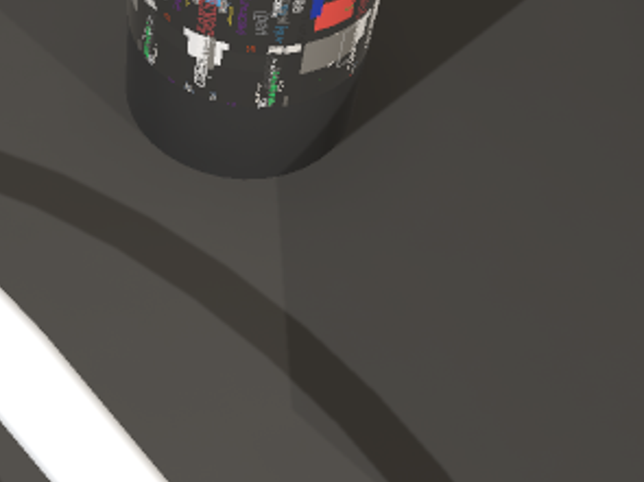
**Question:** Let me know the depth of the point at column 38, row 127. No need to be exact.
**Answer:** approximately 515mm

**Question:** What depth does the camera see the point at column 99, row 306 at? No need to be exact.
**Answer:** approximately 474mm

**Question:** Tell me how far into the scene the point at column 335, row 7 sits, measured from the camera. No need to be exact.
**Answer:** approximately 454mm

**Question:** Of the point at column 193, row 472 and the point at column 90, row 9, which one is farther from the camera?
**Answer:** the point at column 90, row 9

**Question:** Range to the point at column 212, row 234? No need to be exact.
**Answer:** approximately 498mm

